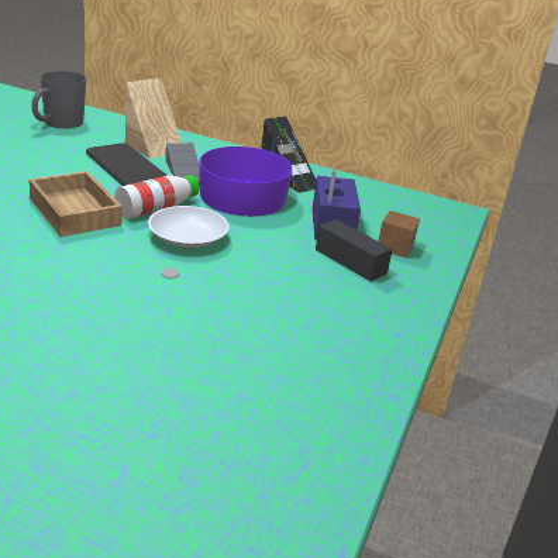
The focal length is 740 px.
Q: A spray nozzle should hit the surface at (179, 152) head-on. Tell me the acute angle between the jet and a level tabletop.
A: 70°
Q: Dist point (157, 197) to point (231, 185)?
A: 10.0 centimeters
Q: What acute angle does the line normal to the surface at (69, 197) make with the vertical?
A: 1°
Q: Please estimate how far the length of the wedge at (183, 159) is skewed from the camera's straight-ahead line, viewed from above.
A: 23°
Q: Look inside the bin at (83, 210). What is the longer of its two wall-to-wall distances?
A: 10.6 centimeters
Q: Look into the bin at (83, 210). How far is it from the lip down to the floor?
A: 2.3 centimeters
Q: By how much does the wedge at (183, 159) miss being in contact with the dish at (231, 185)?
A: 1.0 centimeters
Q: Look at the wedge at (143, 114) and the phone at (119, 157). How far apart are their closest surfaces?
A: 0.8 centimeters
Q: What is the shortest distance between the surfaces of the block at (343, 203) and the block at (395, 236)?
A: 2.9 centimeters
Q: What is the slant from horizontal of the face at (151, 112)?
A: 54°
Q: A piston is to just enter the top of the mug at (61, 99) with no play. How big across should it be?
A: 7.0 centimeters
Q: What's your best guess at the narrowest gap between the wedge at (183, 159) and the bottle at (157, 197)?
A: 4.9 centimeters
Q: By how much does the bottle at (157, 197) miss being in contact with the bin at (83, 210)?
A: 0.8 centimeters
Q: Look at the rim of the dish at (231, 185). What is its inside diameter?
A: 12.9 centimeters
